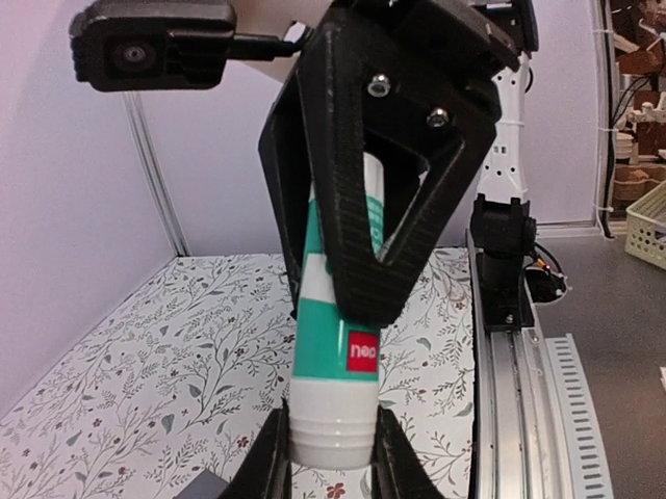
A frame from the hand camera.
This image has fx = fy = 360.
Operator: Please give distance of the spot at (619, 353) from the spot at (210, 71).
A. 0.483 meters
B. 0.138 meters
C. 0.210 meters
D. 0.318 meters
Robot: A.
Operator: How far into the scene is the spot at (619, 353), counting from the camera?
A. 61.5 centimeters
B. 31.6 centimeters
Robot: B.
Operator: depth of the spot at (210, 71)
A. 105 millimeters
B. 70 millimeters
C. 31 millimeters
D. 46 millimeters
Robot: A.
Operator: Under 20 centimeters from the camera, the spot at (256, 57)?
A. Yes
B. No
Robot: A.
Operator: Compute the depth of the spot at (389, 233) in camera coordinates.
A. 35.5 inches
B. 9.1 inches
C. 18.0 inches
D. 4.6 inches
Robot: D.
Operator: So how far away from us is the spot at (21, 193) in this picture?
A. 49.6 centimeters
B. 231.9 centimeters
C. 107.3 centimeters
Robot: A.
